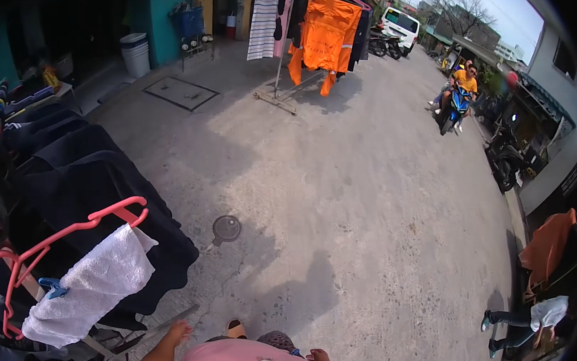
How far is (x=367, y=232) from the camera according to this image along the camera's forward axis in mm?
1598

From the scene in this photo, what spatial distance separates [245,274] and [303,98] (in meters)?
2.08

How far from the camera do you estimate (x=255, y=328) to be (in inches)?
39.76

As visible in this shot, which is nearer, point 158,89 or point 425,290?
point 425,290

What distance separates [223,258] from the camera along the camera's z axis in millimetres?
1250

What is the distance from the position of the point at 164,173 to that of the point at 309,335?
1537mm

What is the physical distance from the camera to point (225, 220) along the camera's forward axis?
55.83 inches

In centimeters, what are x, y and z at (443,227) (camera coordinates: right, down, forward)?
(159.9, 43.9, 177.5)

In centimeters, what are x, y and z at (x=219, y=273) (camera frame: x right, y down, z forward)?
(-40.9, 56.1, 118.5)

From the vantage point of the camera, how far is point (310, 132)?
2.12 m

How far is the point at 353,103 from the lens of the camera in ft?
8.87

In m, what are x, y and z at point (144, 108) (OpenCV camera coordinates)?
(-1.611, -0.860, 2.009)

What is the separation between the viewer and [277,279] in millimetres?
1246

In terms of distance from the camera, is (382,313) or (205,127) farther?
(205,127)

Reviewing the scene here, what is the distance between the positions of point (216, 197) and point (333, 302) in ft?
3.55

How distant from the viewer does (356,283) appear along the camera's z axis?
1330 mm

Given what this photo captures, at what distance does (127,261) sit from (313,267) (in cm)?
127.3

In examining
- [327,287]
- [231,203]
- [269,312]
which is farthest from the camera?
[231,203]

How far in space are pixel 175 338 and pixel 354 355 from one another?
1.15 metres

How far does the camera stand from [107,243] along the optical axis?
197 millimetres

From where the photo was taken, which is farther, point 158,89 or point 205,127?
point 158,89

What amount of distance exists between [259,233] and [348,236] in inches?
25.83

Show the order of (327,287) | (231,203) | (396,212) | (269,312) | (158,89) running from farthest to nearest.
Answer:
1. (158,89)
2. (396,212)
3. (231,203)
4. (327,287)
5. (269,312)
